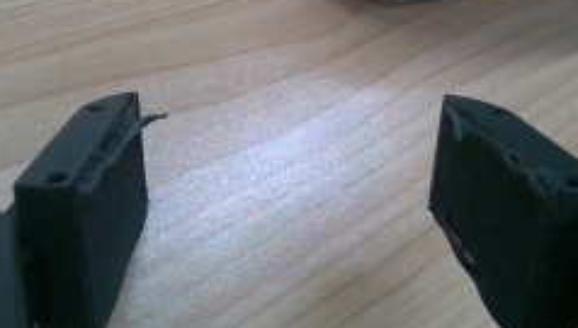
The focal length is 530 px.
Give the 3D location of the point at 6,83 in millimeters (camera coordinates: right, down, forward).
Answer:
(-63, -18, 113)

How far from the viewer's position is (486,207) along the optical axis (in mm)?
86

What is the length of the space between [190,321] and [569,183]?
70 millimetres

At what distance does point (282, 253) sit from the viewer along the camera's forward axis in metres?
0.116

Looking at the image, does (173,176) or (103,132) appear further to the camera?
(173,176)

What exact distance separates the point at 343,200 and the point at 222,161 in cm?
3.0

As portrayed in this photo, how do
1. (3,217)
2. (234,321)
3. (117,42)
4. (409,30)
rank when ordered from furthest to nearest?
(409,30)
(117,42)
(234,321)
(3,217)

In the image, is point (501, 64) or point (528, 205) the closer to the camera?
point (528, 205)

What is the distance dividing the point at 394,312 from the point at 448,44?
3.45 inches

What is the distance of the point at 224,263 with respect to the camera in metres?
0.110

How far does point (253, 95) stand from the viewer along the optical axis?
132 mm

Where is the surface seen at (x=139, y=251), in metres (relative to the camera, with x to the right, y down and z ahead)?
(-0.030, 0.018, 0.106)

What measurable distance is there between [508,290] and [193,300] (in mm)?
58

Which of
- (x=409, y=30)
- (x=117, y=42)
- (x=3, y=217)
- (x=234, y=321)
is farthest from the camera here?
(x=409, y=30)

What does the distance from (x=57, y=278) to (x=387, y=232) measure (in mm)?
79

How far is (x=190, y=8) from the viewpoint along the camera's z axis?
139 millimetres

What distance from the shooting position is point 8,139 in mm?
107

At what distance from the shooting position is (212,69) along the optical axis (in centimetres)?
13.2

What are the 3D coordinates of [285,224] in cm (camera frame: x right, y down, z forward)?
(-0.1, 1.3, 11.9)

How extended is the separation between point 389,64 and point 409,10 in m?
0.025

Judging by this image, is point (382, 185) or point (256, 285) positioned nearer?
point (256, 285)

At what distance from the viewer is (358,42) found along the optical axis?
6.02 inches

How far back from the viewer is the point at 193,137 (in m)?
0.122
